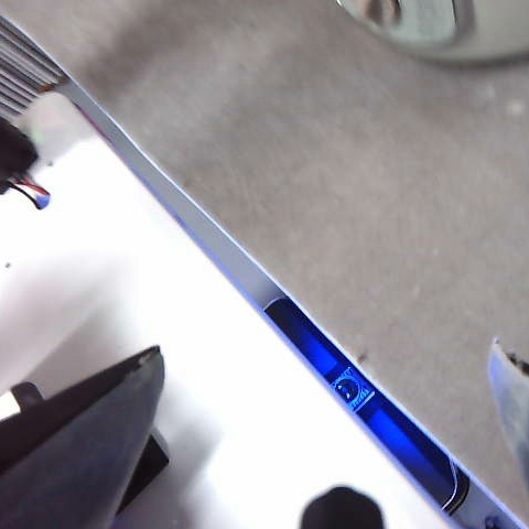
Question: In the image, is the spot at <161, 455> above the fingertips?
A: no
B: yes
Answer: A

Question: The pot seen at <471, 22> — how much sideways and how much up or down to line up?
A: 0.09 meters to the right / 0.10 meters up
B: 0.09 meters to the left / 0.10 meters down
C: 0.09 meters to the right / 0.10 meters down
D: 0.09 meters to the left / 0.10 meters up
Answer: A

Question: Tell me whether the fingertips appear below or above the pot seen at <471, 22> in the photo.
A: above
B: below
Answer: B

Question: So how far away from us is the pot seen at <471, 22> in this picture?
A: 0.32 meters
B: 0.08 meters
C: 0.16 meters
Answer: A

